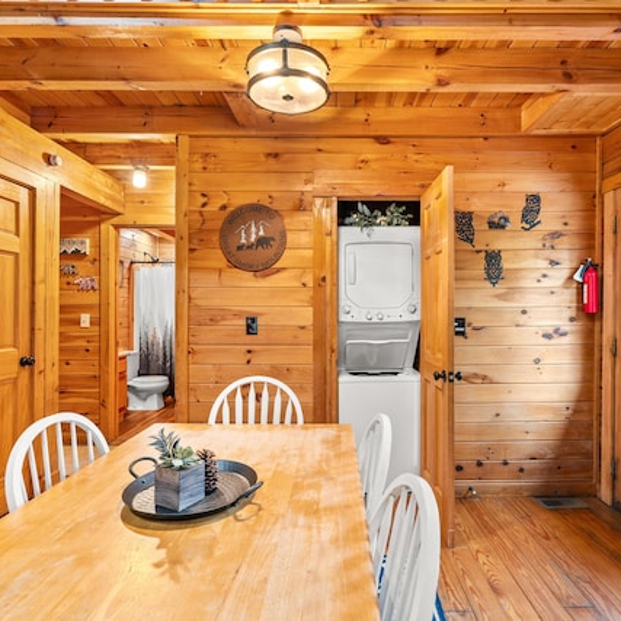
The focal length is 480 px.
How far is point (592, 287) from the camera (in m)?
3.17
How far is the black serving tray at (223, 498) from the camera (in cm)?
132.6
